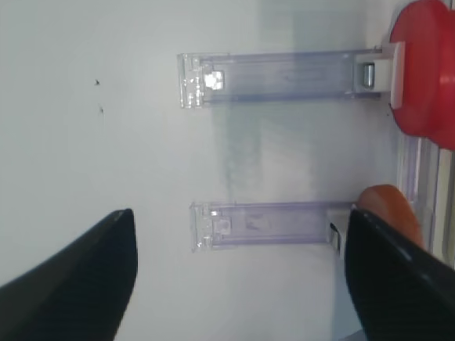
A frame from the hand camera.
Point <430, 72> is 7.6 cm above the table.
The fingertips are 17.2 cm off the table.
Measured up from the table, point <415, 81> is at 6.1 cm.
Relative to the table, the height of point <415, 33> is 5.7 cm.
